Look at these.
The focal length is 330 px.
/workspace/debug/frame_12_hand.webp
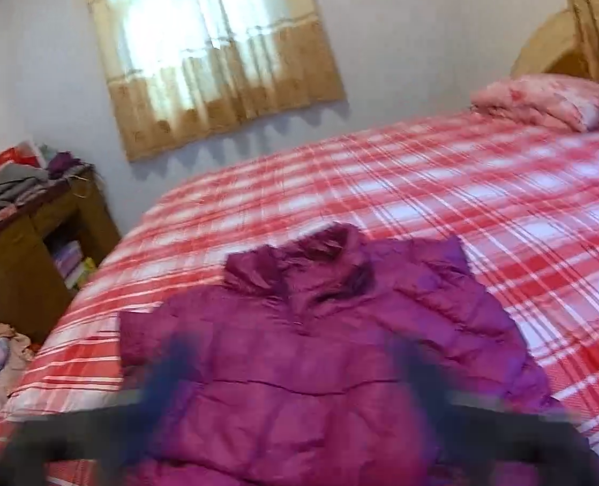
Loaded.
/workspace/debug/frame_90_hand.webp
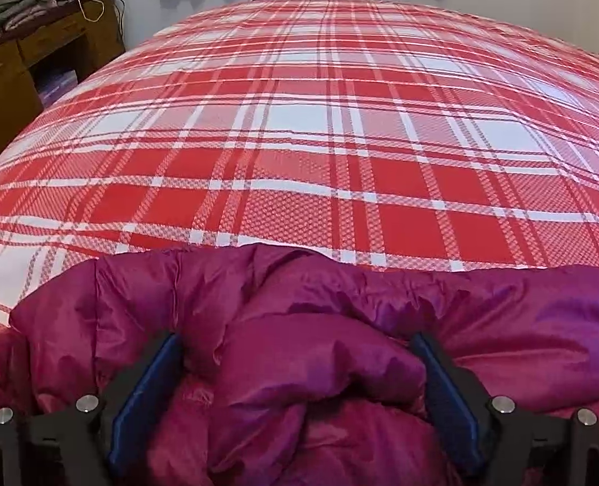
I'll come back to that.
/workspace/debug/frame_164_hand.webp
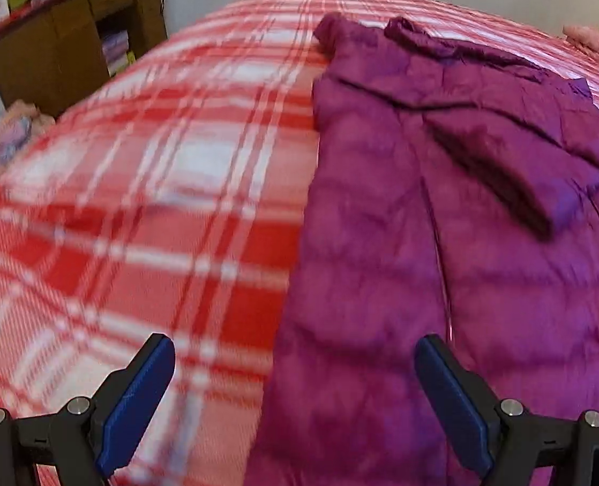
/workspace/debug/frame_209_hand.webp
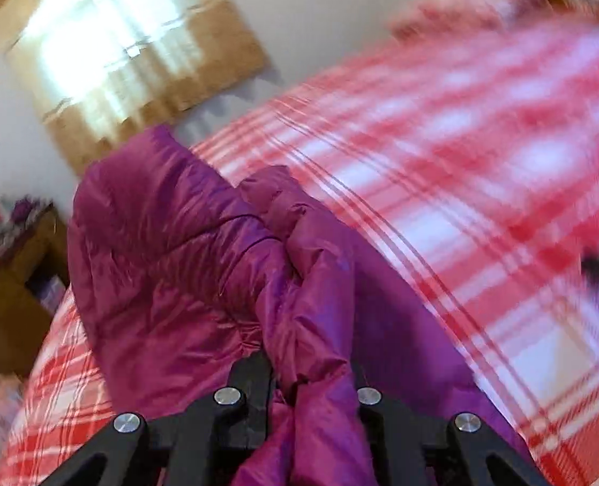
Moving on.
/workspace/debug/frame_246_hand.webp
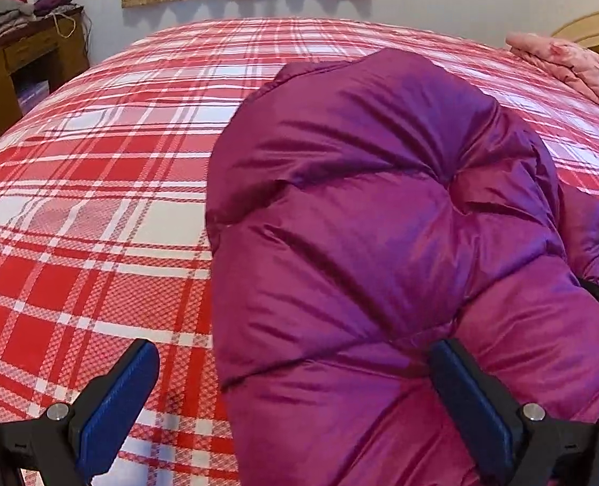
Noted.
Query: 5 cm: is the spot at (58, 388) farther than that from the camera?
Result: yes
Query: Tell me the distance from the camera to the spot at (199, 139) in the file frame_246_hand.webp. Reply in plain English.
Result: Around 28 cm.
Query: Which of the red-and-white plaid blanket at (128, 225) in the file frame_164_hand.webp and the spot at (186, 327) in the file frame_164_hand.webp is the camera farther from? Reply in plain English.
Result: The red-and-white plaid blanket at (128, 225) in the file frame_164_hand.webp, by depth.
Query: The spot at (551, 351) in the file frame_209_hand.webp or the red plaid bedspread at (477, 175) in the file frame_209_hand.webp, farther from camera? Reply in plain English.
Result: The farther one is the red plaid bedspread at (477, 175) in the file frame_209_hand.webp.
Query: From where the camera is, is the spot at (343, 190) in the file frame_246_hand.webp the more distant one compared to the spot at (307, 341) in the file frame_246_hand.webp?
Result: yes
